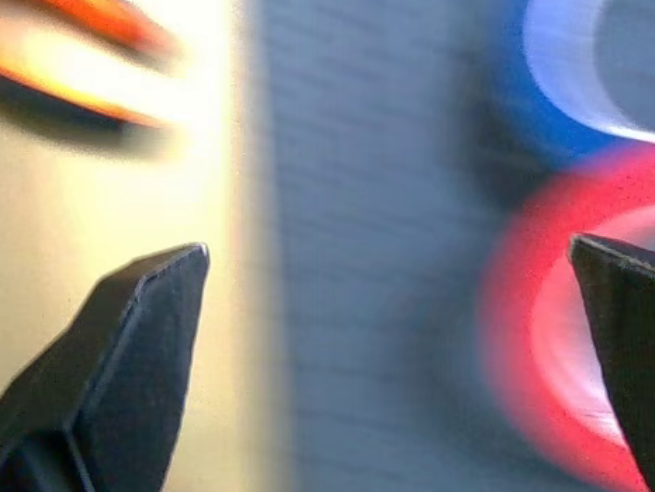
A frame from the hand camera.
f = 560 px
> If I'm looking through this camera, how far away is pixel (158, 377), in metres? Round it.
about 0.08 metres
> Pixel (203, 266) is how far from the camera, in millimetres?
about 104 millimetres
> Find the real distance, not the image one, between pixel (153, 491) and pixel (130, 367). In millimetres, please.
about 20 millimetres
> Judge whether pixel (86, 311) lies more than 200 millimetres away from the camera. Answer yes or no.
no
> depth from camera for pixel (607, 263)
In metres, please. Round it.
about 0.09 metres
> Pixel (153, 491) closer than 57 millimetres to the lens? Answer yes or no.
no
